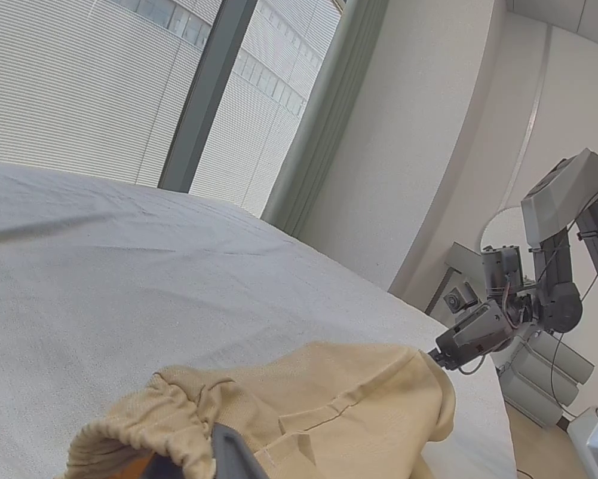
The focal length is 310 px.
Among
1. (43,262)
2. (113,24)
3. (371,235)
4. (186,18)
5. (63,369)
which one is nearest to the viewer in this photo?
(63,369)

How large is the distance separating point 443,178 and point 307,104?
3.229 ft

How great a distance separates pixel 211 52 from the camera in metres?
1.353

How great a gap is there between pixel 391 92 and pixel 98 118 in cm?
189.6

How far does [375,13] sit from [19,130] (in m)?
2.352

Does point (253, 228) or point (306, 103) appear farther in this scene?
point (306, 103)

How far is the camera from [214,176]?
1.635 meters

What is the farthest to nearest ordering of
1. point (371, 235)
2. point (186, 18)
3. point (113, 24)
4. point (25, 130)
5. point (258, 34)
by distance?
point (371, 235) → point (258, 34) → point (186, 18) → point (113, 24) → point (25, 130)

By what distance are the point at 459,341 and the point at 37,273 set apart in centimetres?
55.8

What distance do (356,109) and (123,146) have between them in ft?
5.425

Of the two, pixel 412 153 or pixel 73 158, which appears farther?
pixel 412 153

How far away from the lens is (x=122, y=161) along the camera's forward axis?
1.227 metres

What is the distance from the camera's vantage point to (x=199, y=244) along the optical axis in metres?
0.734

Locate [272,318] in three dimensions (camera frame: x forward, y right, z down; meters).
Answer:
(0.527, -0.042, 0.135)

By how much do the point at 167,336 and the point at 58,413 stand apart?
0.172 m

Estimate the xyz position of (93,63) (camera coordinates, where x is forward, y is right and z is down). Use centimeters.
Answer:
(94.3, -74.4, -72.5)

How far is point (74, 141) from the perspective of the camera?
3.268 feet

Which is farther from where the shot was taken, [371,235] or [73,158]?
[371,235]

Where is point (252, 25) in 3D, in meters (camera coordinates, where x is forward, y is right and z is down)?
(1.448, -0.171, -1.115)

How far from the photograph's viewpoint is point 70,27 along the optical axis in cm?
80.5

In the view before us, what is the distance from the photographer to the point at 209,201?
4.956ft

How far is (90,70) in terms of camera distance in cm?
94.3

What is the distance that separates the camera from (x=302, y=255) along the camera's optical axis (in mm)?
1170
